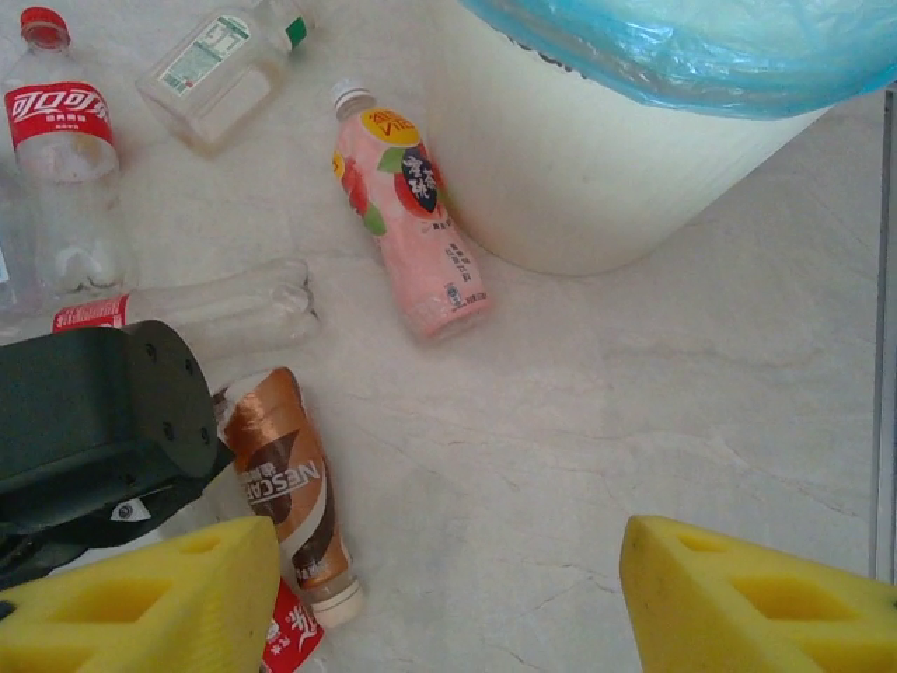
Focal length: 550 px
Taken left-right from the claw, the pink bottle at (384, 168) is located 4 cm left.
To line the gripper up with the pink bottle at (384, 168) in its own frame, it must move 1 cm up.
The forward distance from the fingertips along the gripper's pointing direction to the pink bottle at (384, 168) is 32 cm.
